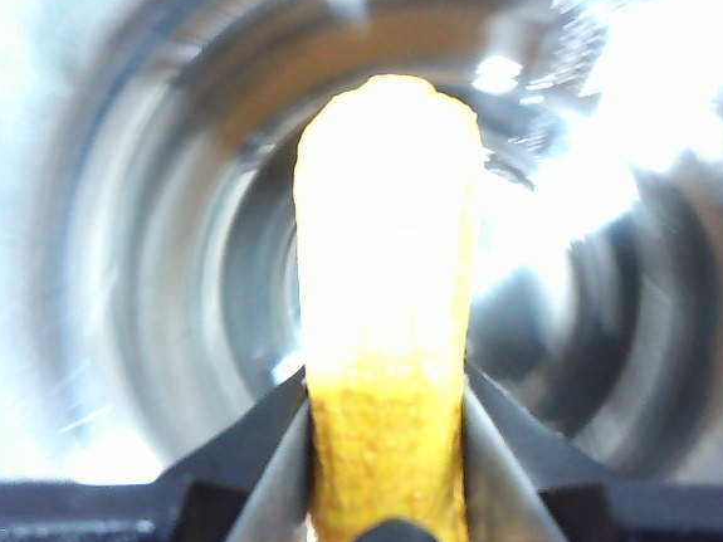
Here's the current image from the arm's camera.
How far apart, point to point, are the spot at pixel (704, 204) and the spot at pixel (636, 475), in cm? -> Roughly 9.3 cm in a straight line.
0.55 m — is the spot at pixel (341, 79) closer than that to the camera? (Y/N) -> Y.
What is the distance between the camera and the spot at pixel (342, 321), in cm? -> About 9.8 cm.
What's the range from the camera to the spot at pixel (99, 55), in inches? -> I'd estimate 7.4 in.
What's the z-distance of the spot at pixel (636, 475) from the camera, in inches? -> Roughly 7.3 in.
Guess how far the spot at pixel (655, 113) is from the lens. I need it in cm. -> The spot at pixel (655, 113) sits about 19.1 cm away.
